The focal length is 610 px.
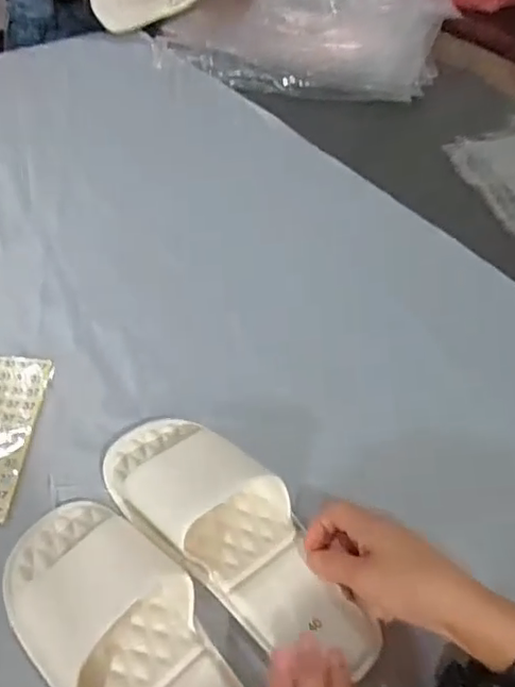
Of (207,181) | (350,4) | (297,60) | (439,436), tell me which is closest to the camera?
(439,436)

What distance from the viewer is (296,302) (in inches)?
24.26

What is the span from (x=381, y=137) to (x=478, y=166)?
339 millimetres

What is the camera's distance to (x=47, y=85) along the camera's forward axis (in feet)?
2.85

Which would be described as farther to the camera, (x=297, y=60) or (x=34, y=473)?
(x=297, y=60)

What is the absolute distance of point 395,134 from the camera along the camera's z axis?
1117 millimetres

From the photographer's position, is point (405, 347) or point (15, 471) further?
point (405, 347)

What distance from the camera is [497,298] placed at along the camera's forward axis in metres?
0.64

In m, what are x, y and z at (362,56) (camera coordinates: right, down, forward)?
(0.157, -0.435, 0.969)

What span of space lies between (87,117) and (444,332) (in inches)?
22.22

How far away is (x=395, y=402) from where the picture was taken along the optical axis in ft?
1.84

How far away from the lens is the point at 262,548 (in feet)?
1.44

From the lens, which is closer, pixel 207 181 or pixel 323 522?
pixel 323 522

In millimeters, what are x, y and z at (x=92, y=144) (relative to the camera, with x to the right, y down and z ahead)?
(-218, -261, 799)

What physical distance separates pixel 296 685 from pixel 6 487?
10.13 inches

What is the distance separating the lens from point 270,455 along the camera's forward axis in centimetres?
51.8

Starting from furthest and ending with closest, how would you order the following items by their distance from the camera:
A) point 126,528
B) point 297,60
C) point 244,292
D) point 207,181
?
point 297,60 > point 207,181 > point 244,292 > point 126,528

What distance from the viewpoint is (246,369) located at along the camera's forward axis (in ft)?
1.87

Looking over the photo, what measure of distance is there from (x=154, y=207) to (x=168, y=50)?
387mm

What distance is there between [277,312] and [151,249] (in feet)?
0.52

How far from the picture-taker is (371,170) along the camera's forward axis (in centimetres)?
117.2

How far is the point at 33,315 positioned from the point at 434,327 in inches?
15.17

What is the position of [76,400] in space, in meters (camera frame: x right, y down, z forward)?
(-0.157, 0.050, 0.515)
